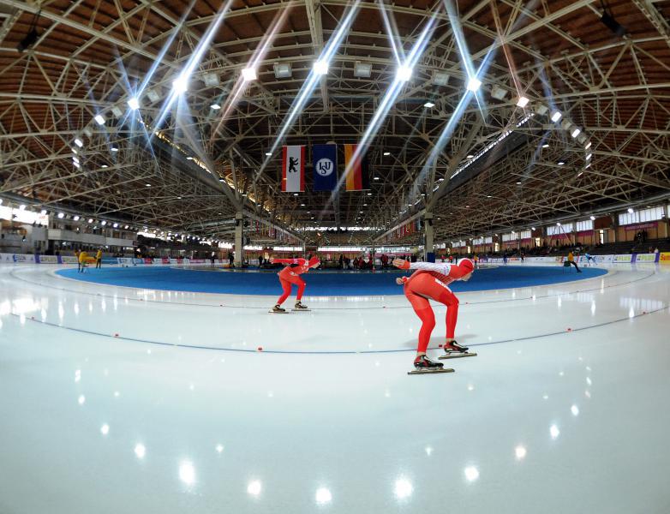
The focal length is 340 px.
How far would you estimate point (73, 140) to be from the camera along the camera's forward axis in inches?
769

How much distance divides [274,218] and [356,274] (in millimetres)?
22095

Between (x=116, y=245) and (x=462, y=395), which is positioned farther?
(x=116, y=245)

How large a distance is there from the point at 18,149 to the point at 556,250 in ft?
214

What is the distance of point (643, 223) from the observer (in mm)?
43750

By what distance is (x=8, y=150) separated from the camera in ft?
77.6

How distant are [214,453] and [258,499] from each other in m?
0.54

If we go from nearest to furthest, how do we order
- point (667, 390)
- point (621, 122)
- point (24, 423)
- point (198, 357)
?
1. point (24, 423)
2. point (667, 390)
3. point (198, 357)
4. point (621, 122)

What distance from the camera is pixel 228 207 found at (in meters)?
46.0

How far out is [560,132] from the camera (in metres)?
21.4

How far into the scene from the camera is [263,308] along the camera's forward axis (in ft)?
25.9

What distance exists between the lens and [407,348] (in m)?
4.41

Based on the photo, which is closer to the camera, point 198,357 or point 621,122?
point 198,357

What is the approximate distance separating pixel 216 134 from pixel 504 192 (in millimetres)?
34377

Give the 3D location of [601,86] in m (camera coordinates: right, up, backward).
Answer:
(11.74, 7.48, -14.91)

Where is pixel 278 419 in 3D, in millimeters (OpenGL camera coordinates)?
(-402, -1146, -2393)

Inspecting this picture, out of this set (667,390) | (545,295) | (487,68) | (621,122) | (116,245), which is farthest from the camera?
(116,245)

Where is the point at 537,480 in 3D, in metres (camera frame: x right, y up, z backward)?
(1.01, -1.11, -1.68)

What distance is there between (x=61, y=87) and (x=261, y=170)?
528 inches

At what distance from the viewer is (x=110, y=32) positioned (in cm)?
1215

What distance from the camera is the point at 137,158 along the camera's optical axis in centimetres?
2648

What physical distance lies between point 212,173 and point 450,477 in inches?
967

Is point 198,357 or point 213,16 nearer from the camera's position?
point 198,357
